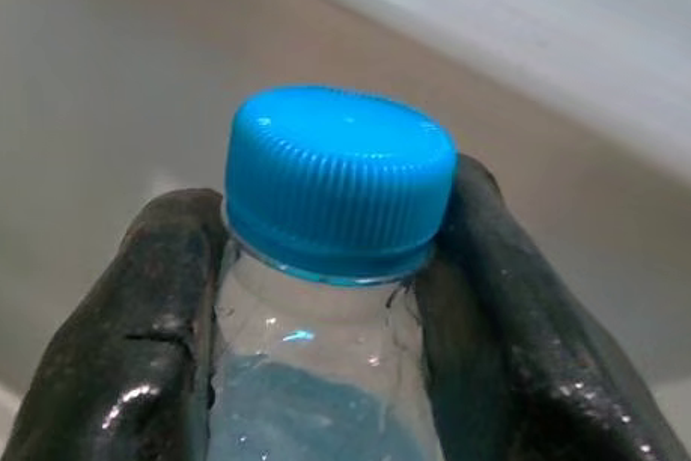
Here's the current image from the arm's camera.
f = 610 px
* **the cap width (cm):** 3
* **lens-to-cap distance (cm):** 7
